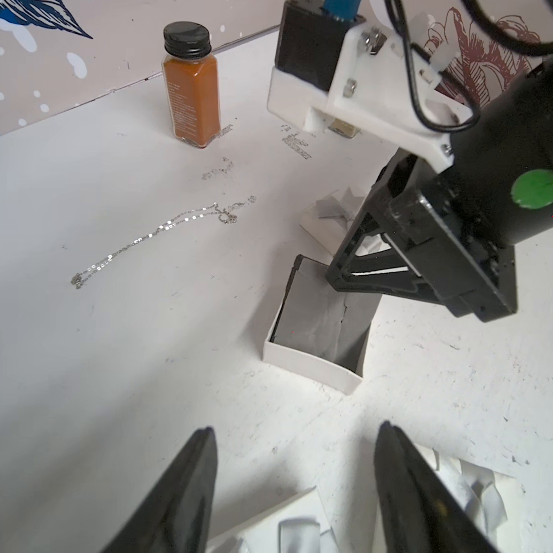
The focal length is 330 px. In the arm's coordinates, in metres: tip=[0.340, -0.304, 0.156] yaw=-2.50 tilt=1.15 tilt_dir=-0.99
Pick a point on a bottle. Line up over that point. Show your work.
Bottle: at (189, 66)
Going straight down, the gripper lands at: (267, 492)
Gap right in the picture ≈ -0.094 m
Gap up in the picture ≈ 0.306 m
Picture right, in the arm's axes = (cos(yaw), sin(yaw)) = (cos(-2.50), sin(-2.50)) = (-0.801, -0.598)
Picture up, in the arm's axes = (-sin(yaw), cos(yaw)) = (0.598, -0.801)
Move = gap right × picture right + gap up × picture up = -0.094 × (-0.801, -0.598) + 0.306 × (0.598, -0.801) = (0.258, -0.189) m
New position = tip + move = (0.340, -0.304) + (0.258, -0.189) = (0.598, -0.493) m
Distance to move = √(0.258² + (-0.189)²) = 0.320 m
Already lined up (within 0.02 m)? 0.320 ≥ 0.02, so no
